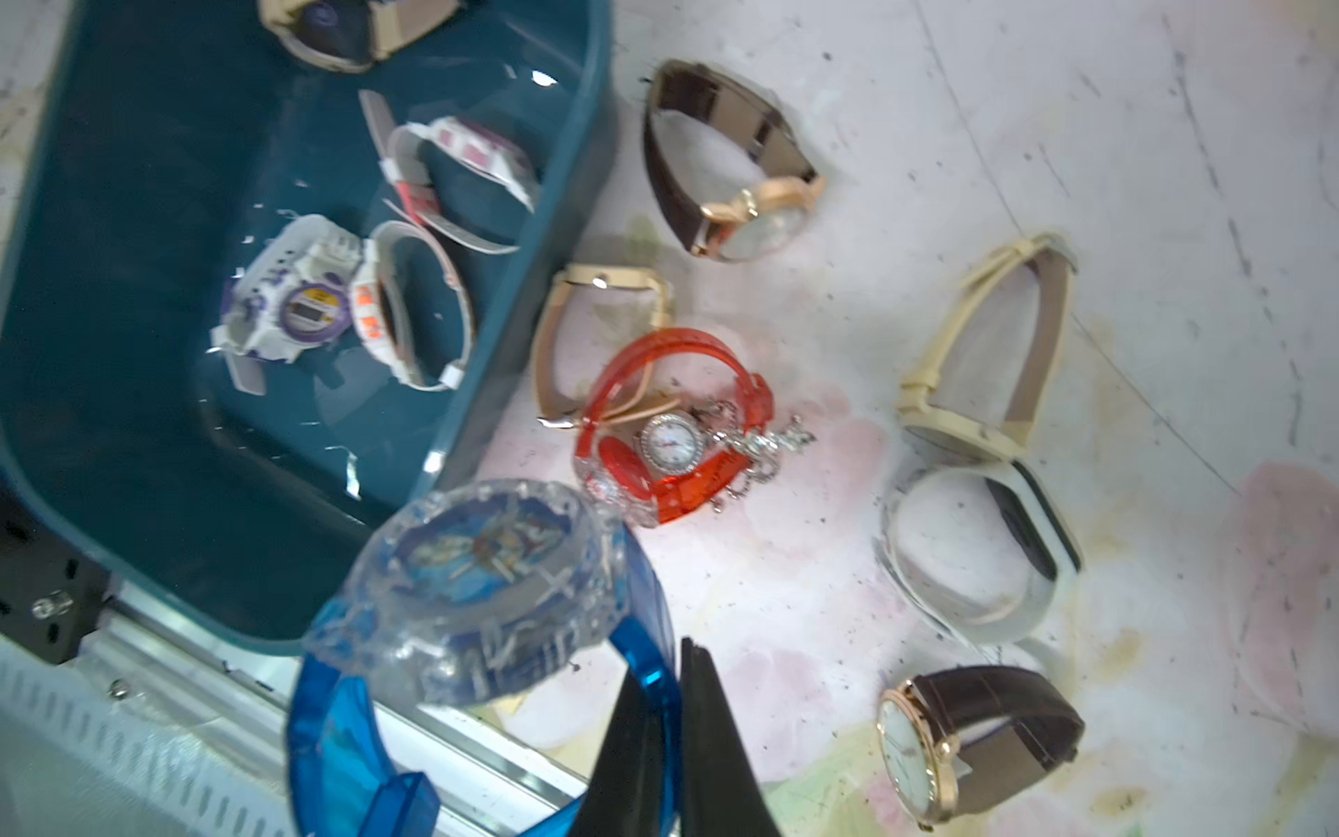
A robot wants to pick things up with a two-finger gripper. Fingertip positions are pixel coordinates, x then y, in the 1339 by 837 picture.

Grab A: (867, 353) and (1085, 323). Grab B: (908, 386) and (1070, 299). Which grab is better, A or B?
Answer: A

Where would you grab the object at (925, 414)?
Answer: [[910, 305], [1066, 383]]

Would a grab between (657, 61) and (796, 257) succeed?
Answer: Yes

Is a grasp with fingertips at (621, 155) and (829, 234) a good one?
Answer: No

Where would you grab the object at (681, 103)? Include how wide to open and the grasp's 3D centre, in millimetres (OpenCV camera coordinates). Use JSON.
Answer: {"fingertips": [[695, 279], [741, 67]], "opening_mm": 74, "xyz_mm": [21, -83, 179]}

